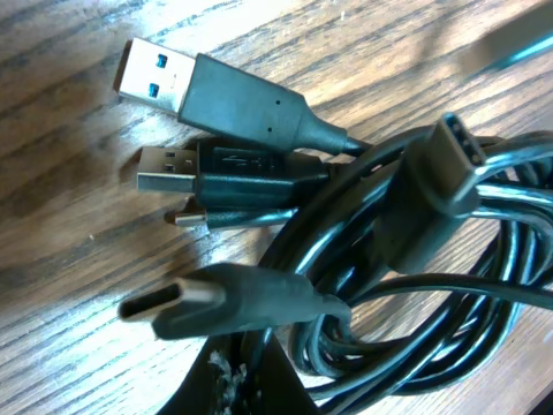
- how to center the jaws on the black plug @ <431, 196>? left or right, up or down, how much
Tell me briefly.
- Correction is 3.5 cm right and 4.3 cm up.
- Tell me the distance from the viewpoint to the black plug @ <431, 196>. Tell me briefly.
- The depth is 7.0 cm.
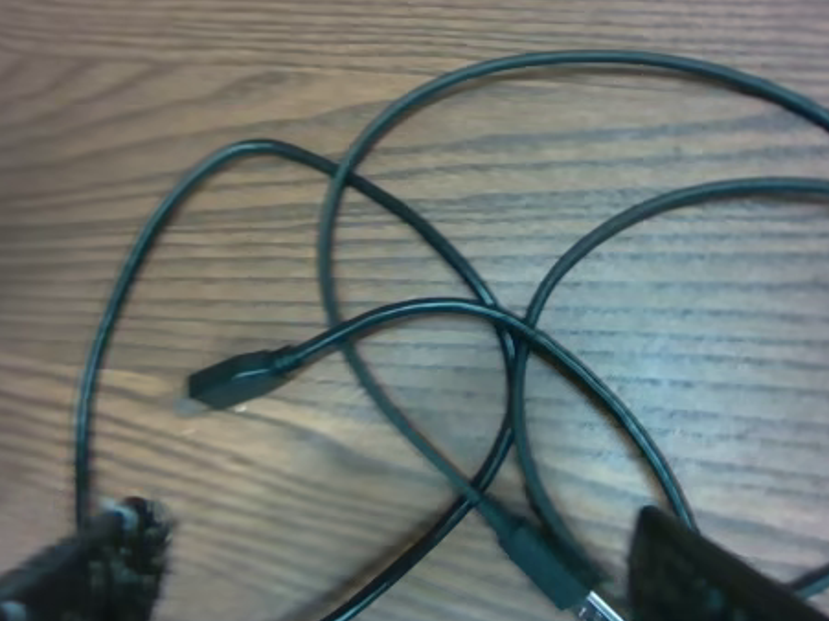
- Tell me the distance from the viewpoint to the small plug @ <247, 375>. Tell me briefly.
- The depth is 18.8 cm.
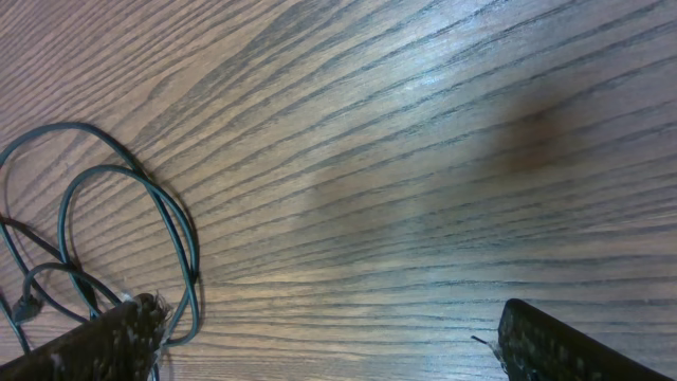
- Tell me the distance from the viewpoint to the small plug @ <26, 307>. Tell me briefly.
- The depth is 30.4 cm.
